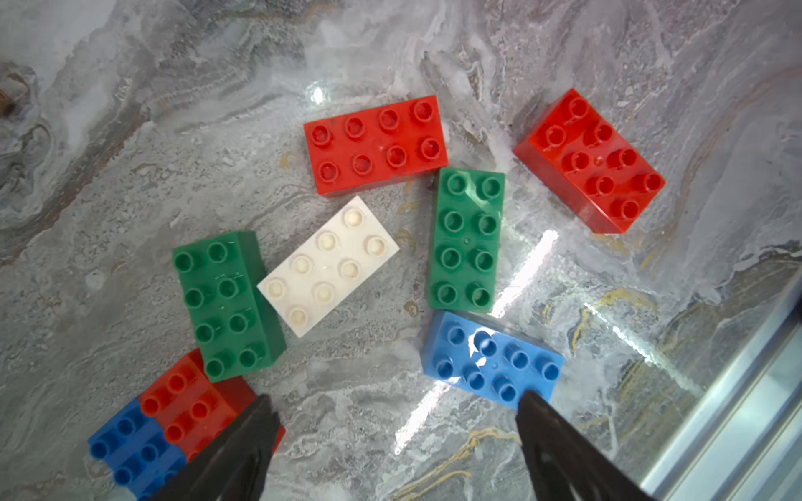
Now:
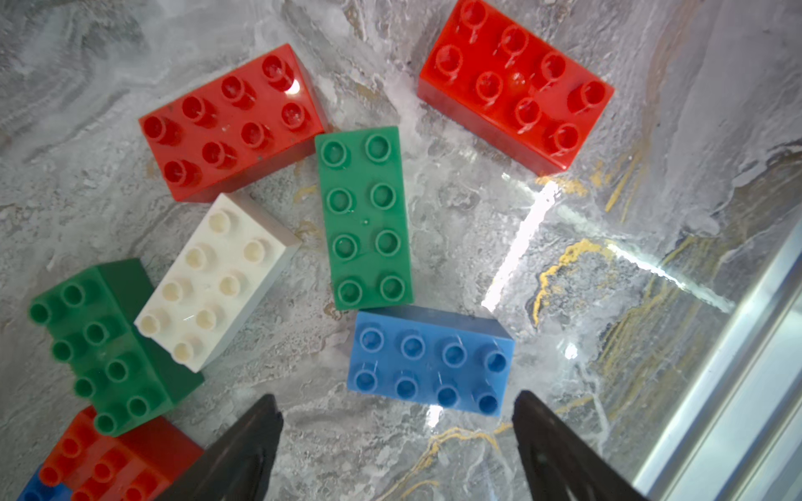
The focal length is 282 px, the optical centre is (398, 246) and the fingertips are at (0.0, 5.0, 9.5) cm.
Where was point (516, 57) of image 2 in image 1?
[602, 144]
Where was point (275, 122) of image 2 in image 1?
[414, 150]
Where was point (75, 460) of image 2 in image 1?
[172, 397]
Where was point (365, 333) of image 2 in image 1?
[453, 329]
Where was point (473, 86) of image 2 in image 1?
[567, 157]
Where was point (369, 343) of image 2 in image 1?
[453, 338]
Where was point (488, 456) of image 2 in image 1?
[516, 457]
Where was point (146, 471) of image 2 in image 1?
[233, 418]
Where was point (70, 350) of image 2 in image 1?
[201, 298]
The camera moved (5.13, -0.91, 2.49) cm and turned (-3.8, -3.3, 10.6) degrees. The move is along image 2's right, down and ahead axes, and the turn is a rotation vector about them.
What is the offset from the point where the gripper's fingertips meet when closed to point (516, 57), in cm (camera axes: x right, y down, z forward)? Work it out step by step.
In image 1: (602, 144)
Lens distortion: small
Without the rotation = (602, 144) rotated by (3.8, 3.3, -10.6) degrees = (609, 77)
Parallax in x = 609 - 516 = 93 px
Pixels from centre = 609 - 398 = 211 px
Depth = (focal length · move right - pixels from centre · move ahead) / parallax = (282 · 5.13 - 211 · 2.49) / 93 = (1446.66 - 525.39) / 93 = 921.27 / 93 = 9.9 cm
Right of the camera ≈ 4.2 cm
Down from the camera ≈ -6.3 cm
Offset = (right, down, depth) - fingertips = (4.2, -6.3, 9.9) - (0.0, 5.0, 9.5) = (4.2, -11.3, 0.4) cm
Is that point where the fingertips would close? no
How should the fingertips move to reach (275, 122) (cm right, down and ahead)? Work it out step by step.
In image 1: (414, 150)
Lens distortion: small
Without the rotation = (414, 150) rotated by (3.8, 3.3, -10.6) degrees = (411, 125)
Parallax in x = 411 - 275 = 136 px
Pixels from centre = 411 - 398 = 13 px
Depth = (focal length · move right - pixels from centre · move ahead) / parallax = (282 · 5.13 - 13 · 2.49) / 136 = (1446.66 - 32.37) / 136 = 1414.29 / 136 = 10.4 cm
Right of the camera ≈ -4.5 cm
Down from the camera ≈ -4.3 cm
Offset = (right, down, depth) - fingertips = (-4.5, -4.3, 10.4) - (0.0, 5.0, 9.5) = (-4.5, -9.3, 0.9) cm
Is that point where the fingertips would close? no
